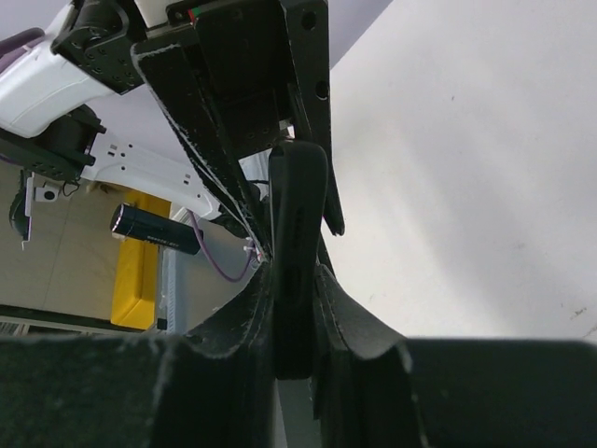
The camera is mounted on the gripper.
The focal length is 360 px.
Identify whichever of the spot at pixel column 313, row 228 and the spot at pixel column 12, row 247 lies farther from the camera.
The spot at pixel column 12, row 247.
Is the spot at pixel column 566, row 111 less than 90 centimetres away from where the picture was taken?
Yes.
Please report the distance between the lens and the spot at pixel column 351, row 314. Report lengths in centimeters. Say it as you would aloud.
Nine centimetres.
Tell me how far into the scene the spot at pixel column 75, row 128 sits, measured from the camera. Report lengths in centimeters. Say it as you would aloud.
Forty-four centimetres.
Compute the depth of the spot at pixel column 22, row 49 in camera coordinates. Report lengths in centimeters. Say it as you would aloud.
Thirty centimetres.
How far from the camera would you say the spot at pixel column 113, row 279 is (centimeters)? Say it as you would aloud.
Two hundred fifty-seven centimetres.
